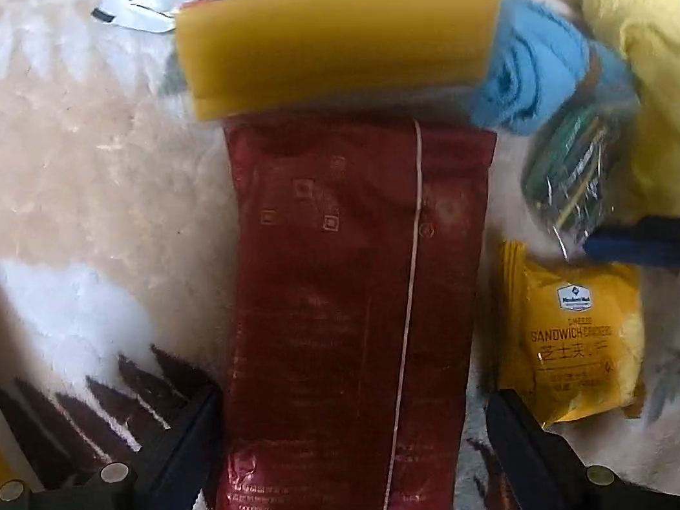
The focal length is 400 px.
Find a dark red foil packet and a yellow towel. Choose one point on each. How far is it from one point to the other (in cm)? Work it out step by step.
Dark red foil packet: at (359, 214), depth ≈ 9.7 cm
Yellow towel: at (636, 10), depth ≈ 9.3 cm
Difference across the image ≈ 13.7 cm
Depth difference = 9.7 - 9.3 = 0.4 cm
Distance = √(difference across the image² + depth difference²) = √(13.7² + 0.4²) = 13.7 cm
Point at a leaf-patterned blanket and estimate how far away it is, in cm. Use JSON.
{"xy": [90, 203], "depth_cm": 10.1}
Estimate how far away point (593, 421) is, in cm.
13.9
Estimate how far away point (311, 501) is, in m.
0.098
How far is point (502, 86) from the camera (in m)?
0.111
